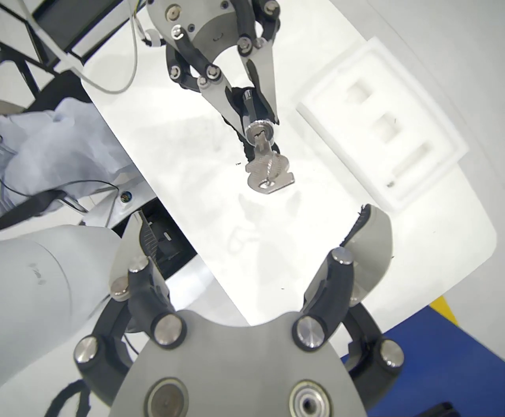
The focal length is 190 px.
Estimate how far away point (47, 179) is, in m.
0.498
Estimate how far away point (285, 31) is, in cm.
41.5
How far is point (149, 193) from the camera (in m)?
0.723
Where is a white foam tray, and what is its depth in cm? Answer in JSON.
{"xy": [382, 145], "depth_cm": 37.5}
